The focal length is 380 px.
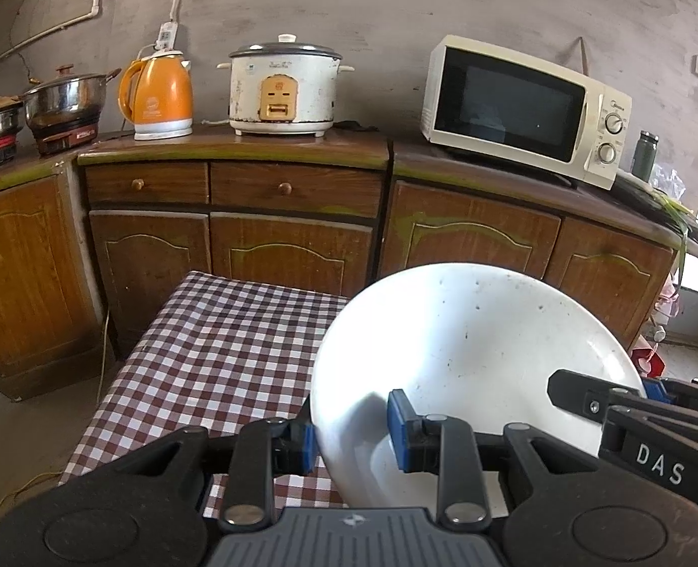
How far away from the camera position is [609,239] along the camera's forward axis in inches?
27.72

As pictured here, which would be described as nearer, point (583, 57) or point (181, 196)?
point (181, 196)

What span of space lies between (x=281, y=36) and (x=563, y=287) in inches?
36.03

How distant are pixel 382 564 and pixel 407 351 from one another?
133 millimetres

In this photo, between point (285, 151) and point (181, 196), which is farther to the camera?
point (181, 196)

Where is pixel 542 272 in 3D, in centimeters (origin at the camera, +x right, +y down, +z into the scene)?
(43.7, -3.1, 76.7)

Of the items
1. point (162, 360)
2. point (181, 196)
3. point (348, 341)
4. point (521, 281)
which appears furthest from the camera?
point (181, 196)

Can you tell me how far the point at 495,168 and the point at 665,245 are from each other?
49.2cm

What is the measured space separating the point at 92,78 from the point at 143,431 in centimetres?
102.1

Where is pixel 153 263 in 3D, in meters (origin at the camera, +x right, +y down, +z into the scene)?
(-0.495, -0.058, 0.859)

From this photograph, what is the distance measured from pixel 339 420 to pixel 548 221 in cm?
75.0

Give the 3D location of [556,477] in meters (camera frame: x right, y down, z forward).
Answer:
(0.044, 0.040, 0.062)

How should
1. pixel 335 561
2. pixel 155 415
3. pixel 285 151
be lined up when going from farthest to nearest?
1. pixel 285 151
2. pixel 155 415
3. pixel 335 561

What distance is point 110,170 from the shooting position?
747mm

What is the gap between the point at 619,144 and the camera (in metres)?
0.657

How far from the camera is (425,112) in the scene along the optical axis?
2.825ft

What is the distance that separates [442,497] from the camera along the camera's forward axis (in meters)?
0.062

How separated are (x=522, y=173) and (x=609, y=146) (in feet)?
0.770

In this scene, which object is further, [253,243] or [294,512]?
[253,243]

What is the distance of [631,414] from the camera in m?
0.094

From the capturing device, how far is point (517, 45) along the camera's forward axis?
0.926 meters

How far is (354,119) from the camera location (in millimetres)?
1106

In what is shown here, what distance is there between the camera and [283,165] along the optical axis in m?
0.732
